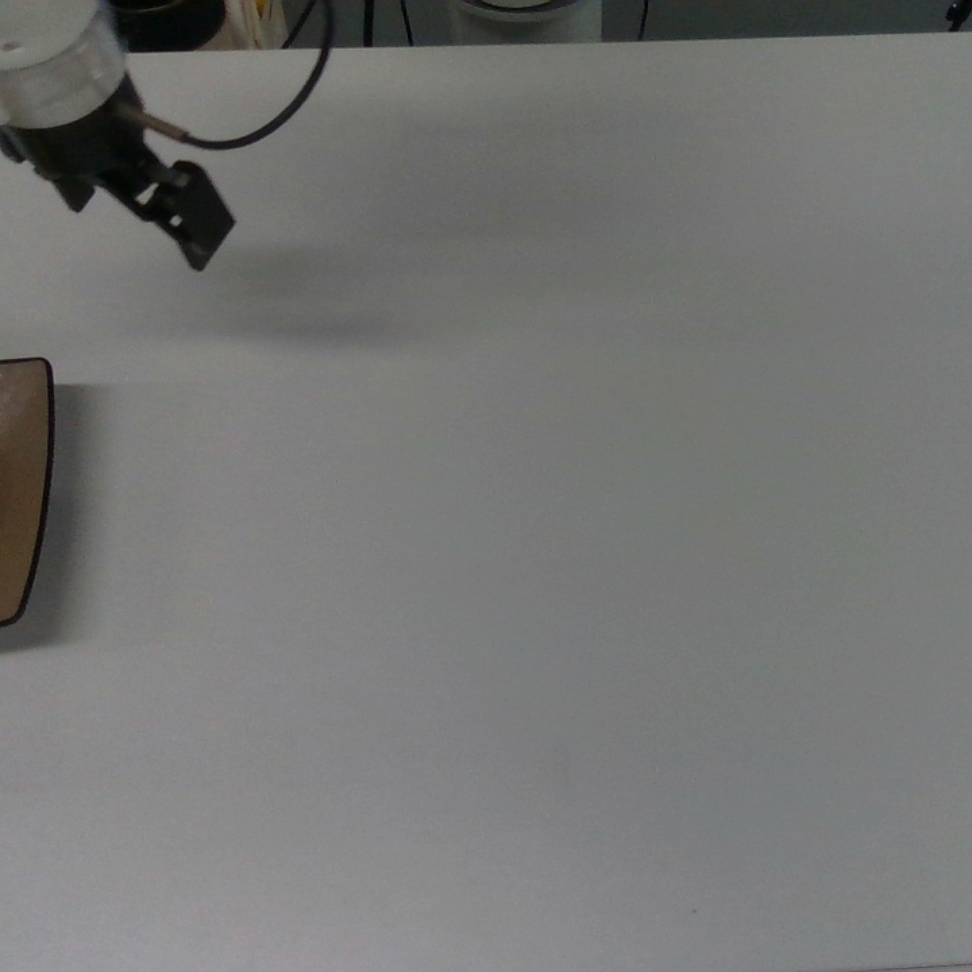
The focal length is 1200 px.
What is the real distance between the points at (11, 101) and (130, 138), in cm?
7.9
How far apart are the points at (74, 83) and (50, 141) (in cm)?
5.1
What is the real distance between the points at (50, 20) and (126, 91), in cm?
8.6
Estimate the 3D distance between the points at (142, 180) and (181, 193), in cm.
2.7
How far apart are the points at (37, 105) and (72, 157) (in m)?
0.053
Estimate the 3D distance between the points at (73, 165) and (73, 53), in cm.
8.8
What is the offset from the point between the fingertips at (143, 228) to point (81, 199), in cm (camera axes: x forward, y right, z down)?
-0.2, -4.0, -1.9
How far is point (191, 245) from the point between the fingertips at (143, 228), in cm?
5.7
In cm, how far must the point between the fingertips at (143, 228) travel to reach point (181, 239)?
7.0
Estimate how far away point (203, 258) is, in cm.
77.5
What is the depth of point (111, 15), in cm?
62.0
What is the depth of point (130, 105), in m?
0.666
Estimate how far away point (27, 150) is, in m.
0.661
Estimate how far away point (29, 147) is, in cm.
65.7
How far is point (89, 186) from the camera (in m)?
0.798
